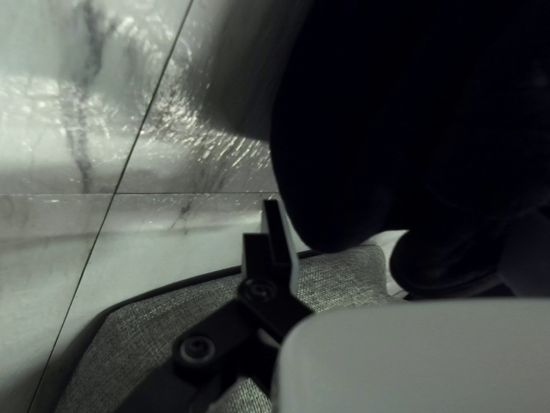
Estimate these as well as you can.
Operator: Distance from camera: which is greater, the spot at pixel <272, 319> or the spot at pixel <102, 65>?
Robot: the spot at pixel <102, 65>
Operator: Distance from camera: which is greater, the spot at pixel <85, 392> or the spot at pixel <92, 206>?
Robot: the spot at pixel <85, 392>
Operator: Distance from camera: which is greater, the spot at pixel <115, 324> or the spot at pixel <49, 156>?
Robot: the spot at pixel <115, 324>
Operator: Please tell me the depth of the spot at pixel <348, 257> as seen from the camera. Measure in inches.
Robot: 12.1 inches
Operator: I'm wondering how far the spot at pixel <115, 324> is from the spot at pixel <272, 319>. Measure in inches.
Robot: 5.9 inches
